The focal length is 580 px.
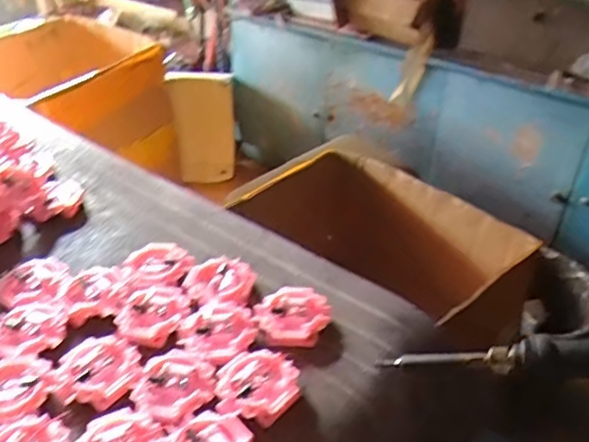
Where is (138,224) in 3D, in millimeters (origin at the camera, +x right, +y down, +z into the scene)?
(-150, 4, 559)

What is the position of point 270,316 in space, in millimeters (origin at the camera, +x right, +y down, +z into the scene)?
(-18, 72, 439)

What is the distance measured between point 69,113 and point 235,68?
0.524 metres

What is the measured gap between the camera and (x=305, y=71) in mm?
1542

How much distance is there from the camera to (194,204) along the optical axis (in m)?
0.578

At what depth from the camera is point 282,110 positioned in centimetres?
167.0

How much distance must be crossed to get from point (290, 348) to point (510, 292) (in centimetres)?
80.0

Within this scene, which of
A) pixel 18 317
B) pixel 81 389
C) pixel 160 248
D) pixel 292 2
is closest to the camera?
pixel 81 389

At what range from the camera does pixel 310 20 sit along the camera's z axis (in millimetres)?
1511

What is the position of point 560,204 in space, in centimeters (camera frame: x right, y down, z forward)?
(61.3, -3.9, 134.2)

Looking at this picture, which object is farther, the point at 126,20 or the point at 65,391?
the point at 126,20

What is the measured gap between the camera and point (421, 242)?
0.983m

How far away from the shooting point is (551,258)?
1110 millimetres

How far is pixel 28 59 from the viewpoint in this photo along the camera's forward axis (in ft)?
4.950

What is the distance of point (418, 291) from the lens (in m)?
1.052

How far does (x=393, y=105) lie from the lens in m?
1.523

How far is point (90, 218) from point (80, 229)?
1.9 cm

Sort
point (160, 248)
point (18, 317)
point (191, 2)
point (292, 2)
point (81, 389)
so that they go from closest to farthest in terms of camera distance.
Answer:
point (81, 389), point (18, 317), point (160, 248), point (292, 2), point (191, 2)

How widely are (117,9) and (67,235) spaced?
1938 millimetres

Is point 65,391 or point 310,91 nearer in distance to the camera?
point 65,391

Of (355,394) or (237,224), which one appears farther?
(237,224)

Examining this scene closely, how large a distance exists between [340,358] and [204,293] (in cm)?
11.8

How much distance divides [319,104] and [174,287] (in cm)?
116.8
